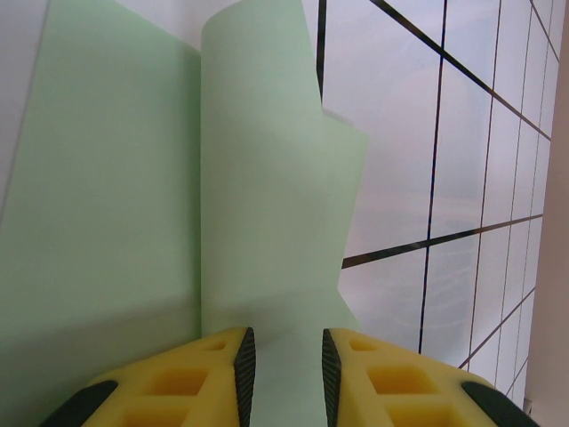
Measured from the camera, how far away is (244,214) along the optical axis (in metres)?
0.093

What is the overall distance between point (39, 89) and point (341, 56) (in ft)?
0.305

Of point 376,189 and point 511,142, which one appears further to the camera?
point 511,142

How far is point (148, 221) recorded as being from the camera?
0.251ft

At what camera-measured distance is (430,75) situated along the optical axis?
0.174m

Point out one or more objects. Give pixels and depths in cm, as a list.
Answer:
- paper (108, 223): 7.0 cm

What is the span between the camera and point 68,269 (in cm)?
6.6

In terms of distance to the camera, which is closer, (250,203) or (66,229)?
(66,229)

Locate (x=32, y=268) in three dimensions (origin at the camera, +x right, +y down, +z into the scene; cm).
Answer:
(-4.4, 0.9, 6.2)

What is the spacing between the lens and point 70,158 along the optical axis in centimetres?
6.5

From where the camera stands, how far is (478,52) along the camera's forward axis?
22.2cm

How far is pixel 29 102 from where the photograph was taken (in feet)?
0.195

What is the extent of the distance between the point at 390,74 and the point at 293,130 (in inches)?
2.68

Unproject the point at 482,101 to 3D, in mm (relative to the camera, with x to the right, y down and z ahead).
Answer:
(136, -77, 237)

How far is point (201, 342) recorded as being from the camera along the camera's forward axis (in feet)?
0.262

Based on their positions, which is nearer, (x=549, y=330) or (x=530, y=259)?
(x=530, y=259)

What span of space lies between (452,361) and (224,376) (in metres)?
0.228
